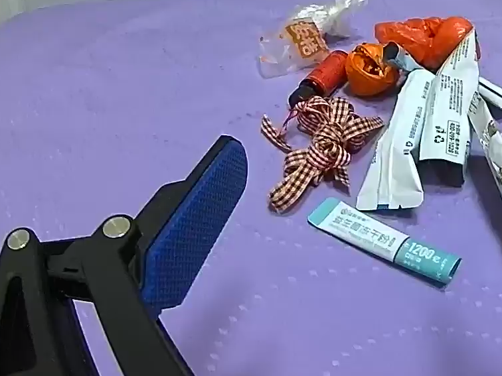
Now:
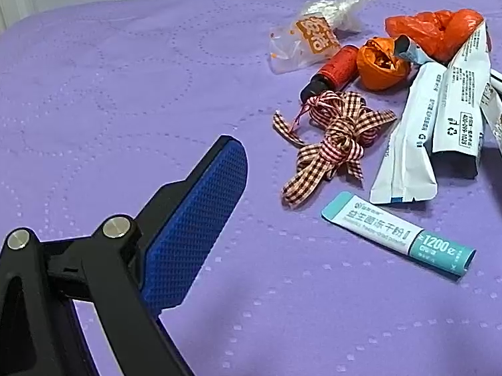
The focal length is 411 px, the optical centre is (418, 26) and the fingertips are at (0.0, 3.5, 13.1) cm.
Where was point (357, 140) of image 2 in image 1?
[344, 147]
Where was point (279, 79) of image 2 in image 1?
[268, 84]
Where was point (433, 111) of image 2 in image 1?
[420, 118]
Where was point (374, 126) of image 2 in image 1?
[361, 133]
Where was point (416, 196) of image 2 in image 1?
[402, 203]
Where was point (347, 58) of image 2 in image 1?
[336, 64]
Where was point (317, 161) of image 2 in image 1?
[304, 166]
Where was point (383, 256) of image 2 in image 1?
[369, 262]
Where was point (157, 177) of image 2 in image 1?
[151, 179]
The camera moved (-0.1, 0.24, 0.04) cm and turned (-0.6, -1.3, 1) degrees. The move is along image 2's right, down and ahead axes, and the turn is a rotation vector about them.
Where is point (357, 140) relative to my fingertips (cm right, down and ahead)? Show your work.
Match in image 1: (344, 147)
Lens distortion: small
Without the rotation = (344, 147) rotated by (0.6, 1.3, -1) degrees = (356, 143)
Disparity in y = 143 - 140 = 3 px, too small to triangulate
Depth by eye ~ 26.1 cm
Right of the camera ~ -4.0 cm
Down from the camera ~ 7.5 cm
Offset = (right, down, depth) - fingertips = (-4.0, 7.5, 26.1) - (0.0, 3.5, 13.1) = (-4.0, 4.0, 13.0) cm
Between the fingers? no
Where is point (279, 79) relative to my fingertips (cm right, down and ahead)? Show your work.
Match in image 1: (268, 84)
Lens distortion: small
Without the rotation = (268, 84) rotated by (0.6, 1.3, -1) degrees = (280, 82)
Disparity in y = 82 - 79 = 3 px, too small to triangulate
Depth by eye ~ 34.2 cm
Right of the camera ~ -12.1 cm
Down from the camera ~ 4.7 cm
Offset = (right, down, depth) - fingertips = (-12.1, 4.7, 34.2) - (0.0, 3.5, 13.1) = (-12.1, 1.2, 21.1) cm
Between the fingers? no
